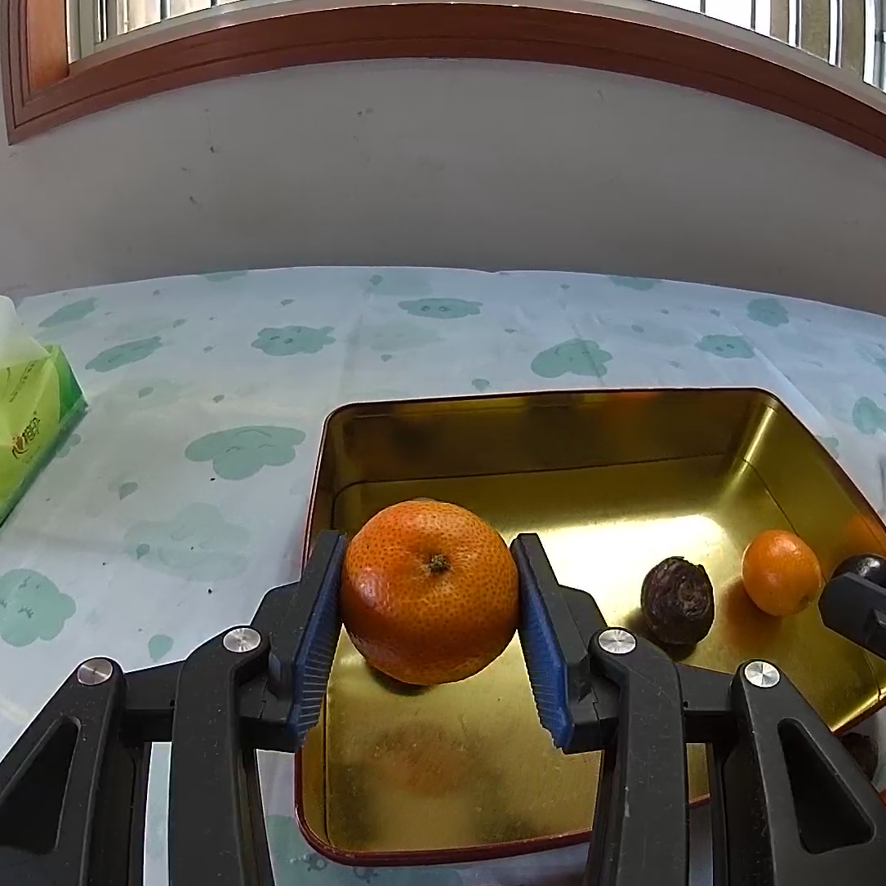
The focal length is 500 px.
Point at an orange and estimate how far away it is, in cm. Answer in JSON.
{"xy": [431, 581], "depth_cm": 9.5}
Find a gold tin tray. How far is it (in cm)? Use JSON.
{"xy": [449, 773], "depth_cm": 13.6}
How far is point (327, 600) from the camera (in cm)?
9.4
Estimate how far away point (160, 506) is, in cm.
23.1
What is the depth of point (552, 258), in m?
0.58
